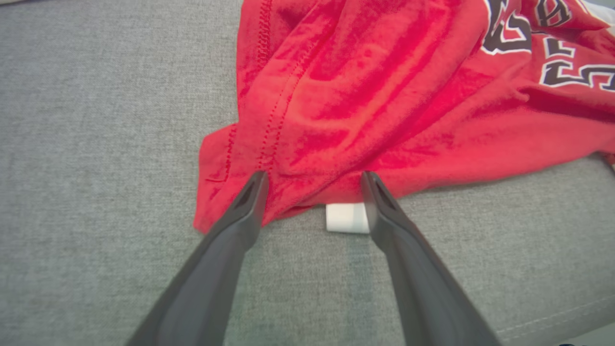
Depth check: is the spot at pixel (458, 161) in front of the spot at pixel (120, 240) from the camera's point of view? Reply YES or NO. NO.
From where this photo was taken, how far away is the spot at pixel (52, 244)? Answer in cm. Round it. 9
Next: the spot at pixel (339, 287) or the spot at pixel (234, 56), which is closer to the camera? spot at pixel (339, 287)
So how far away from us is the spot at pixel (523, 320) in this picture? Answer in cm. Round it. 11
